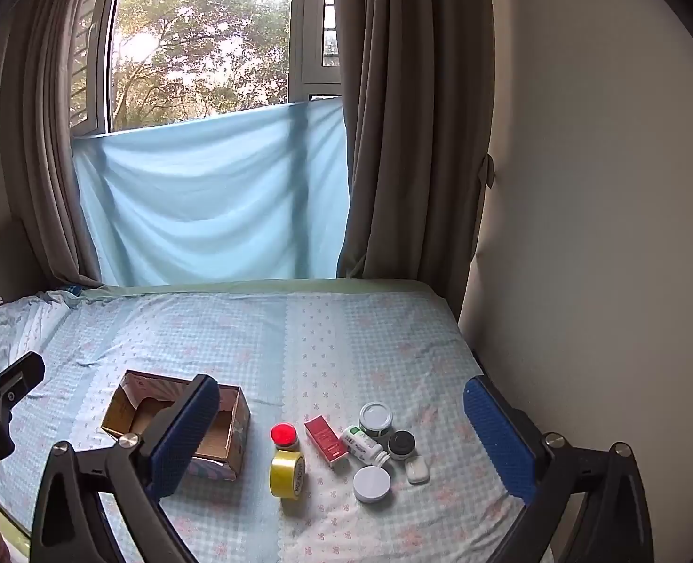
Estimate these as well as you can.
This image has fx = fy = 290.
farther one between point (186, 227) and point (308, 343):
Point (186, 227)
far object point (391, 487) vs point (430, 346):
Point (430, 346)
estimated depth of point (534, 386):
63.4 centimeters
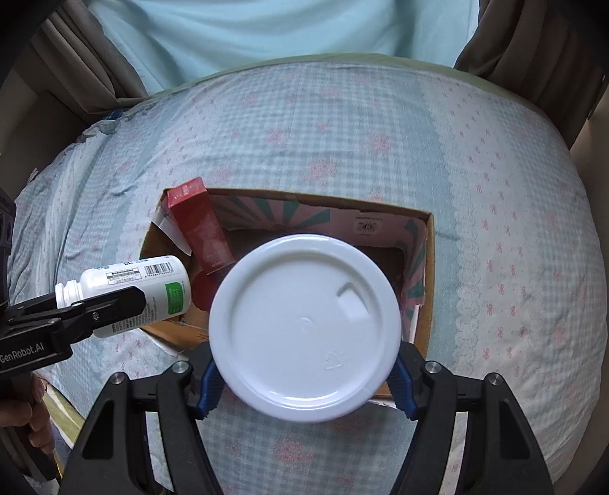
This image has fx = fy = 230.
farther one between point (494, 327) and point (433, 383):
Point (494, 327)
far object point (315, 199) vs point (358, 182):
Point (358, 182)
estimated depth of point (284, 118):
37.0 centimeters
